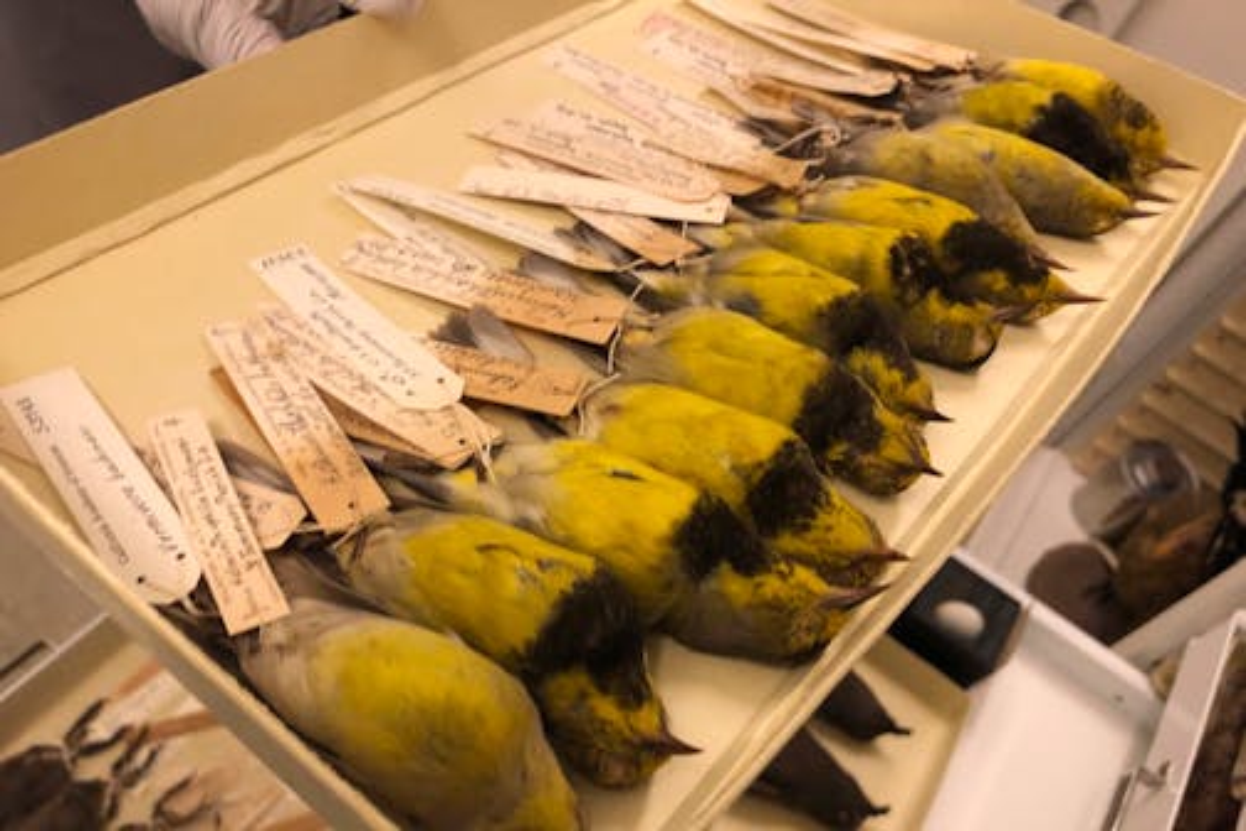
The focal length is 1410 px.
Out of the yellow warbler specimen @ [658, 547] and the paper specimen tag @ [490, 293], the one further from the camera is the paper specimen tag.
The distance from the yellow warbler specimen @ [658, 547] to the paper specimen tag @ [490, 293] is 0.10 meters.
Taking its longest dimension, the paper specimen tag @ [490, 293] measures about 0.07 meters.
